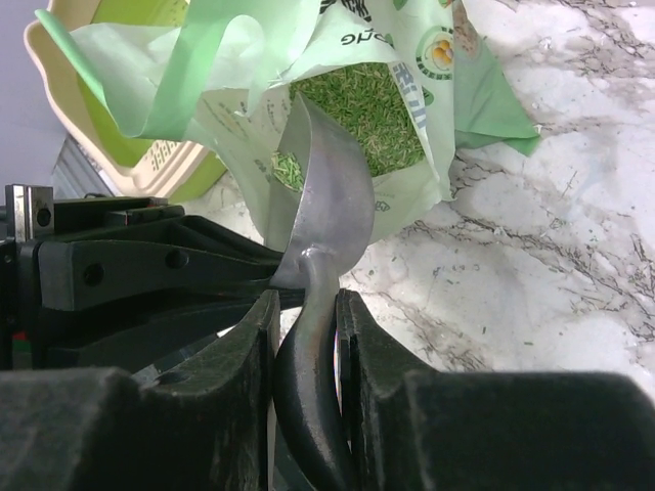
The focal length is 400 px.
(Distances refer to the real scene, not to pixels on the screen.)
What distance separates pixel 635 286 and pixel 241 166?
0.292 m

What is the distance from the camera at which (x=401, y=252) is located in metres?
0.396

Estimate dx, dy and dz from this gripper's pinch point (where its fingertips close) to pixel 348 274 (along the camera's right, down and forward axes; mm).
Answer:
(27, 11, 277)

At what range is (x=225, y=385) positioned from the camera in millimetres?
65

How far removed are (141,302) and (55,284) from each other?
3.5cm

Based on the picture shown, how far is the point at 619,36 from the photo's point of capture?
1.010 ft

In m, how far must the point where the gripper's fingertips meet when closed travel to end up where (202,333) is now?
0.053

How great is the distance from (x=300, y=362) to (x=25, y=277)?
0.091 meters

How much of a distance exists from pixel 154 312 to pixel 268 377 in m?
0.073

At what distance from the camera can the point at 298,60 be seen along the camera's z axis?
0.656 feet

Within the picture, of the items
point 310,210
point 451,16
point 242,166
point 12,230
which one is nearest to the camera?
point 12,230

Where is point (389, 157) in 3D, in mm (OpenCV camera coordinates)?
(48, -72, 323)

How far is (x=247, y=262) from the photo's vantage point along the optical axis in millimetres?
181

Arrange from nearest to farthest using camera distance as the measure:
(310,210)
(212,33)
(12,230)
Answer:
(12,230), (310,210), (212,33)

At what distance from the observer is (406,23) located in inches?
11.32

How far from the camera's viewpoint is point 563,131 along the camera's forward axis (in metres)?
0.325

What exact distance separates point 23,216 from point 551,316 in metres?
0.344

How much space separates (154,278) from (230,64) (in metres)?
0.137

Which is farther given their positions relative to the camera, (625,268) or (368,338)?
(625,268)

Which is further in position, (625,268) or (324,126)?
(625,268)

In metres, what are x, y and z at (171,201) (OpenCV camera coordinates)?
(-0.199, -0.058, 0.505)

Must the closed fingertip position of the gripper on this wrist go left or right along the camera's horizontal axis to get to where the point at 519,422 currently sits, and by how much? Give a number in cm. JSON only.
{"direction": "right", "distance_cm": 2.2}

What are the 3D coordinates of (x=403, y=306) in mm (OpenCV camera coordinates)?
(72, 57, 391)

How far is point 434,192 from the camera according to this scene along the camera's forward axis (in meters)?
0.237

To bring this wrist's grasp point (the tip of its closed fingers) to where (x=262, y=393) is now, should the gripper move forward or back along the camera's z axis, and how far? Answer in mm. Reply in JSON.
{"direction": "back", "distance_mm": 51}

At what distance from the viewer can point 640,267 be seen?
292 millimetres
